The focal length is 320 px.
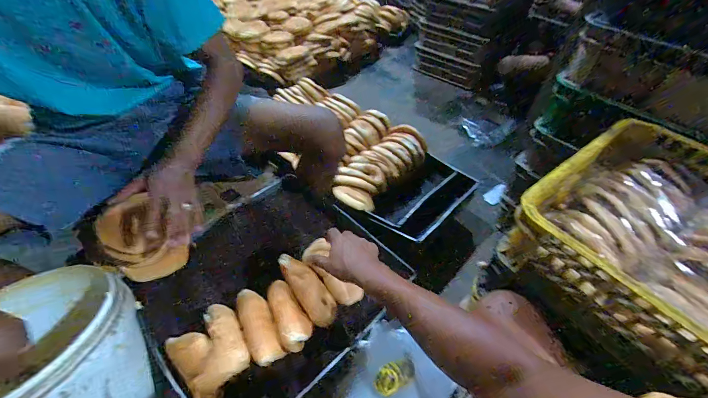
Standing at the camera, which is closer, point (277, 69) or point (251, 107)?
point (251, 107)

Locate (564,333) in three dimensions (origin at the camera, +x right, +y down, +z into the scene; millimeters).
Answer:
(348, 222, 531)

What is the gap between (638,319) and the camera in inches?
16.92

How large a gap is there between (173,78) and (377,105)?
1.51 meters

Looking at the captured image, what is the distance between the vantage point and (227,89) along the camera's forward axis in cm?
77.1

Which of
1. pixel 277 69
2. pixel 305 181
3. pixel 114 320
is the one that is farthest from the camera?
pixel 277 69

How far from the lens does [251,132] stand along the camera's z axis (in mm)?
828

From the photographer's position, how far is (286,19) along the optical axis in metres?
1.97

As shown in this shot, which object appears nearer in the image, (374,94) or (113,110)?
(113,110)

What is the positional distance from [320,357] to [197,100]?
0.62 m

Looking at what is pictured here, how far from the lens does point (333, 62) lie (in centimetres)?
209.9

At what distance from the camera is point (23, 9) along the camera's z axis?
1.724ft

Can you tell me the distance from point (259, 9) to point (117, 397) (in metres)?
2.37

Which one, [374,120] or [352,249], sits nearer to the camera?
[352,249]

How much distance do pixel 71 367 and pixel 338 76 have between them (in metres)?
1.99

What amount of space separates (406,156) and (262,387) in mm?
808

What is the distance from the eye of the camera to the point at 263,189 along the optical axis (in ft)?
2.83

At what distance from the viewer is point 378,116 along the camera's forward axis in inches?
51.04

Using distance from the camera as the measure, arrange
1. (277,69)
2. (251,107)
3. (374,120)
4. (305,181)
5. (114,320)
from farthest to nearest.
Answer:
(277,69)
(374,120)
(305,181)
(251,107)
(114,320)

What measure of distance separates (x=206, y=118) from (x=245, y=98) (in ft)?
0.35

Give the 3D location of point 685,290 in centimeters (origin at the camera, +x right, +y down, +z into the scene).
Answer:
(49.0, 13.6, 47.5)

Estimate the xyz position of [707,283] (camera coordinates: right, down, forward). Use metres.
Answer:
(0.533, 0.127, 0.484)

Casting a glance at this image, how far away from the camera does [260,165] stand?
85.3cm
